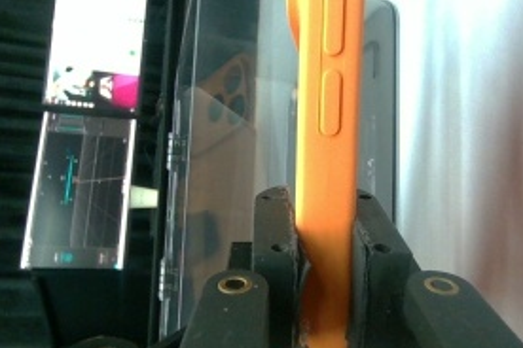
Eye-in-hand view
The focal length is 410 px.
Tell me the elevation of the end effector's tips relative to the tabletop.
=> The tool tip's height over the tabletop is 7.2 cm.
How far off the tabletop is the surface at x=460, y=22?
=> The surface at x=460, y=22 is 0.0 cm above the tabletop.
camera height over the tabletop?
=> The camera is 11.6 cm above the tabletop.
